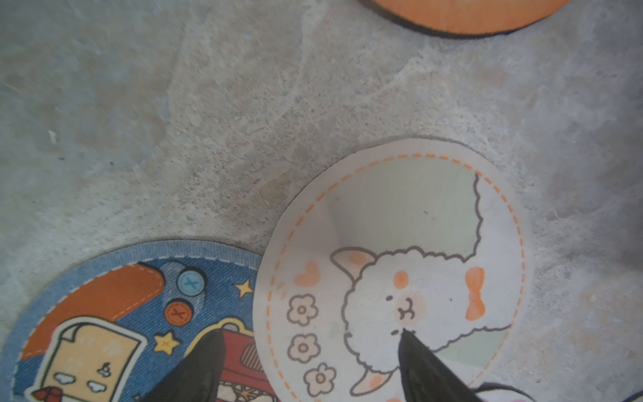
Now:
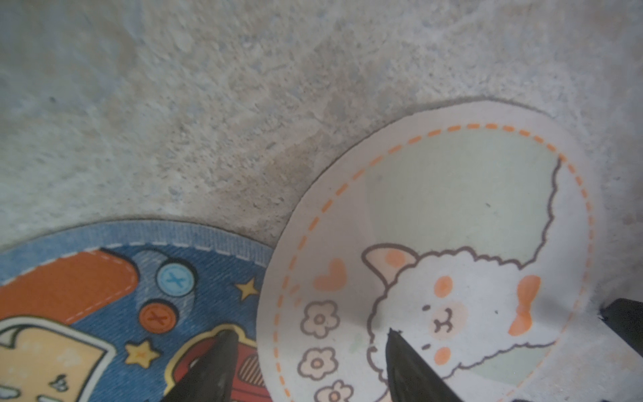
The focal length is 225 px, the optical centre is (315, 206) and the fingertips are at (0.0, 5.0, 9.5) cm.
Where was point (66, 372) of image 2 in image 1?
[110, 360]
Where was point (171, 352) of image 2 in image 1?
[188, 341]
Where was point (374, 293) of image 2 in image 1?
[344, 287]
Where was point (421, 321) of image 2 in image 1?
[387, 309]
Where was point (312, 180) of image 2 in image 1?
[288, 203]
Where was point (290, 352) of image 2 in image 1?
[280, 338]
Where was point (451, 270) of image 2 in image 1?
[405, 266]
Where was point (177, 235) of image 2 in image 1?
[191, 250]
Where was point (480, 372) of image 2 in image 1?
[447, 355]
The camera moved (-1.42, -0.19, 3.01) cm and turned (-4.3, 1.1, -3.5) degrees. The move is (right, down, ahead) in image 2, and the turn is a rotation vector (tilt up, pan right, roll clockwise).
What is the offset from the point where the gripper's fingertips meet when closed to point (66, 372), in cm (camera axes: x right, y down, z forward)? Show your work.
Match in image 1: (110, 360)
Lens distortion: small
Corrected for the turn = (110, 360) rotated by (4.3, -1.1, 3.5) degrees = (103, 327)
Parallax in y = 327 - 372 = -45 px
Pixels from centre = 327 - 206 = 121 px
Depth = (focal length * move down - pixels from centre * move ahead) / parallax = (225 * (-0.19) - 121 * 3.01) / (-45) = (-42.75 - 364.21) / (-45) = -406.96 / (-45) = 9.0 cm
Right of the camera: about -10.0 cm
Down from the camera: about 6.3 cm
From the fingertips = (right, down, depth) - fingertips = (-10.0, 6.3, 9.0) - (0.0, 5.0, 9.5) = (-10.0, 1.3, -0.5) cm
Between the fingers? no
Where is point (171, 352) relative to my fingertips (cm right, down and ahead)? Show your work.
Match in image 1: (188, 341)
Lens distortion: small, but non-square pixels can throw off triangulation
Estimated depth: about 8.9 cm
Right of the camera: about -5.7 cm
Down from the camera: about 5.4 cm
From the fingertips = (right, down, depth) - fingertips = (-5.7, 5.4, 8.9) - (0.0, 5.0, 9.5) = (-5.7, 0.4, -0.6) cm
Between the fingers? no
